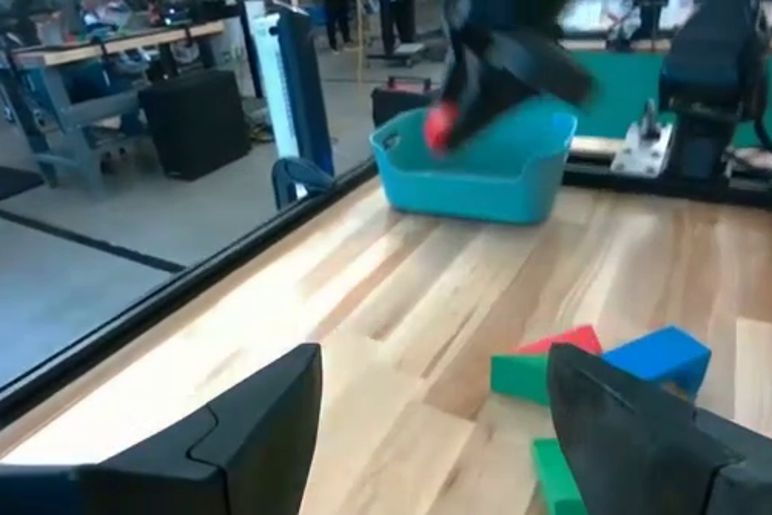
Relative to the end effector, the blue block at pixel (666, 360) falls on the right.
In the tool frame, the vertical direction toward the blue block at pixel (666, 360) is down.
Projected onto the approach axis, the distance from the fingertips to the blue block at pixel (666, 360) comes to 16.0 centimeters.
